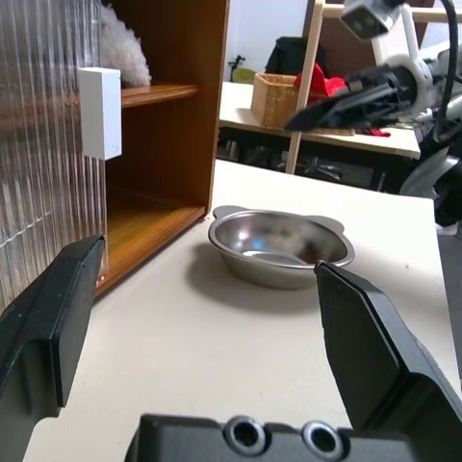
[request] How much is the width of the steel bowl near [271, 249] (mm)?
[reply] about 132 millimetres
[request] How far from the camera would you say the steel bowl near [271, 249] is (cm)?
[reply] about 42.7 centimetres
